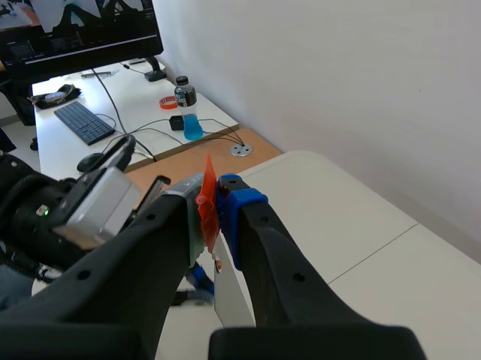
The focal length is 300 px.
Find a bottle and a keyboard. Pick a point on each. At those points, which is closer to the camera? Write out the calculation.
Bottle: at (186, 97), depth ≈ 96.5 cm
Keyboard: at (86, 124), depth ≈ 118.7 cm
Comparison: 96.5 < 118.7
Answer: bottle
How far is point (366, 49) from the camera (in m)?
0.583
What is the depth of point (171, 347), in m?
0.353
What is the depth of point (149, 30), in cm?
125.2
